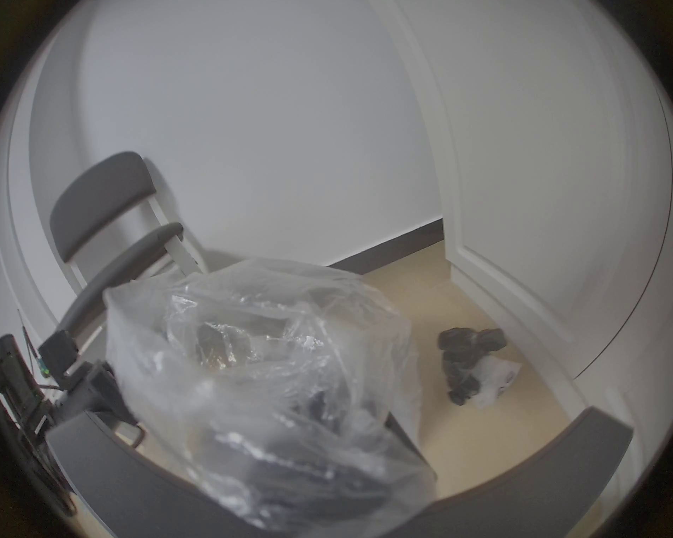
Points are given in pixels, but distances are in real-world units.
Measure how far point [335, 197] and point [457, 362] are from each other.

50.5 centimeters

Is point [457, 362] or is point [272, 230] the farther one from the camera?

point [272, 230]

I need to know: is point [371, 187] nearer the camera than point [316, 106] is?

nope

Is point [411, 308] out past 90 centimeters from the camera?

nope

